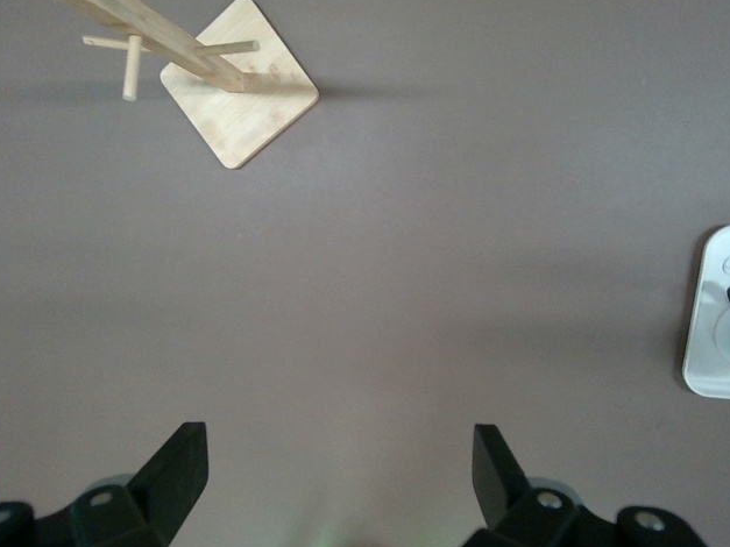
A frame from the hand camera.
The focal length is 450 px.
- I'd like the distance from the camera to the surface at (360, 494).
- 667mm
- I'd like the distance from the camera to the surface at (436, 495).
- 651mm
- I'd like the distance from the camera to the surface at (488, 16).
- 546mm
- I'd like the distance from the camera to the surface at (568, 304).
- 585mm
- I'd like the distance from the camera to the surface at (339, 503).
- 675mm
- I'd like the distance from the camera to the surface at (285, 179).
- 611mm
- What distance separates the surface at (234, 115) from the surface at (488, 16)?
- 343mm
